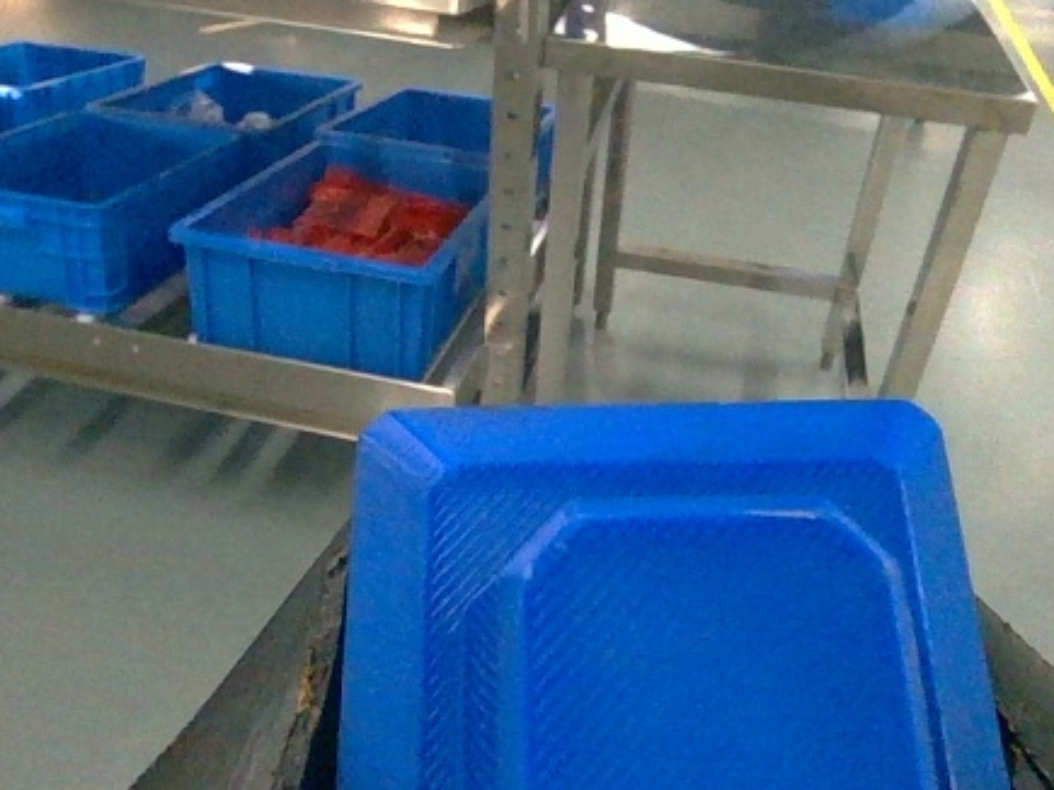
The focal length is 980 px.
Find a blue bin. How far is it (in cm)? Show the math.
Location: (667, 645)
Edge pixels: (347, 644), (982, 644)
Apparent span = 982 - 347 = 635 px
Actual span ≈ 4.5 cm
Distance from the camera = focal length × actual span / apparent span = 980 × 4.5 / 635 = 6.9 cm
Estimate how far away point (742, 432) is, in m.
0.071
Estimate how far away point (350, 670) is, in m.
0.070
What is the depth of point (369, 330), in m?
1.260
